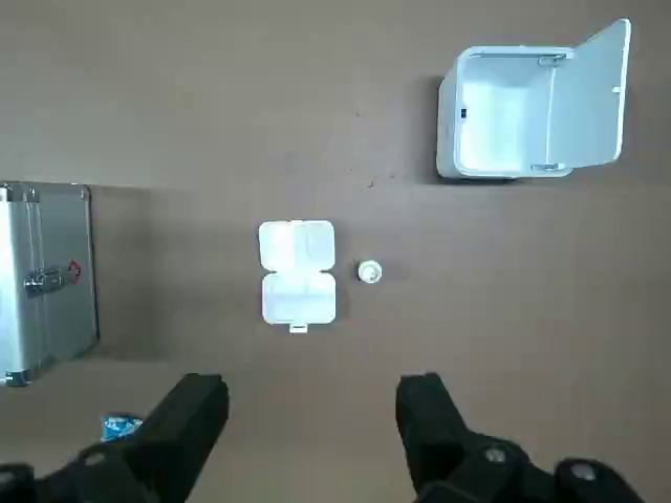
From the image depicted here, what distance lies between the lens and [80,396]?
654 millimetres

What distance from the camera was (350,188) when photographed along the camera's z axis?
0.605 metres

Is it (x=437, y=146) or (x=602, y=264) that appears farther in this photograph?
(x=602, y=264)

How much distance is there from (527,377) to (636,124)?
0.415m

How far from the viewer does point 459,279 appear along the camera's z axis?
0.624m

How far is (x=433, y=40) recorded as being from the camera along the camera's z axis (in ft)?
1.883

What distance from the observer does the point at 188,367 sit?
646mm

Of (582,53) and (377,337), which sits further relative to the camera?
(377,337)

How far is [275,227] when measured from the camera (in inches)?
23.44

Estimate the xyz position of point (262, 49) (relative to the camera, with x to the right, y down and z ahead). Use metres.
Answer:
(-0.109, -0.295, 0.577)

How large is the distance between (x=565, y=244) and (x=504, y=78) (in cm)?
26.4

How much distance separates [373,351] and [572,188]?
0.391 m

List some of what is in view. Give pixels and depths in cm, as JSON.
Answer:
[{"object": "small white medicine box", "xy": [296, 272], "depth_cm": 61.0}, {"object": "tiny white medicine bottle", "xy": [369, 272], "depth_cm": 57.5}]

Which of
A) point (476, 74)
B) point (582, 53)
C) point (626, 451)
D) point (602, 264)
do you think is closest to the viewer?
point (582, 53)

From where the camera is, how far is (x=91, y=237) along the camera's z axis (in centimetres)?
61.5

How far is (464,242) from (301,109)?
314 millimetres

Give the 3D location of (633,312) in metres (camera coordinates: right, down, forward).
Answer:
(0.462, 0.089, 0.630)

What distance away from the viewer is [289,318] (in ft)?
2.000
